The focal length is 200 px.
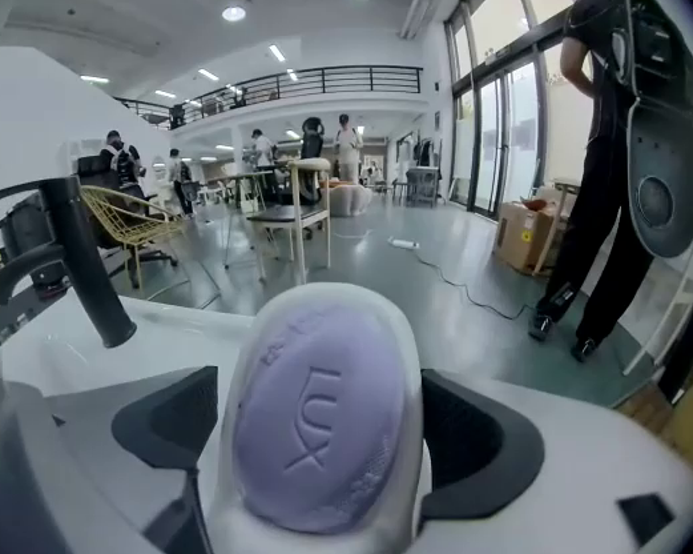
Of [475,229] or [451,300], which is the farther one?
[475,229]

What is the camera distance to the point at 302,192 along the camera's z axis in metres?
1.704

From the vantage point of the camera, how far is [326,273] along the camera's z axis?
1.298 m

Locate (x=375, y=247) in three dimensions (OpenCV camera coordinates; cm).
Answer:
(25.4, -25.6, 173.0)

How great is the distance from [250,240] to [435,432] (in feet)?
7.017

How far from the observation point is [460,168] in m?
3.712

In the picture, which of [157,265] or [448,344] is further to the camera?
[157,265]

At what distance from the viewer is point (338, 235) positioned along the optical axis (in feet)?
6.561

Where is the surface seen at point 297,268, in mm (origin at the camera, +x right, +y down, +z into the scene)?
(-338, -59, 1354)

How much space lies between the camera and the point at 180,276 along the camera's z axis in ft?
3.978

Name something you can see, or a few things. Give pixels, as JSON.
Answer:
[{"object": "purple soap bar", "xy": [318, 429]}, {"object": "faucet", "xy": [87, 268]}, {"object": "backpack", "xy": [663, 56]}]

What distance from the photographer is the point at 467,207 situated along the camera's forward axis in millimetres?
3540

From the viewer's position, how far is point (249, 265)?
54.27 inches

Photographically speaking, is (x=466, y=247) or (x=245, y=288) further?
(x=466, y=247)

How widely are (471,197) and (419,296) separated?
344.4 cm

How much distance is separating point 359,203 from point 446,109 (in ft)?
10.557

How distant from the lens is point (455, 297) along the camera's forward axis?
1075 mm

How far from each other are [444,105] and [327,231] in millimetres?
4474
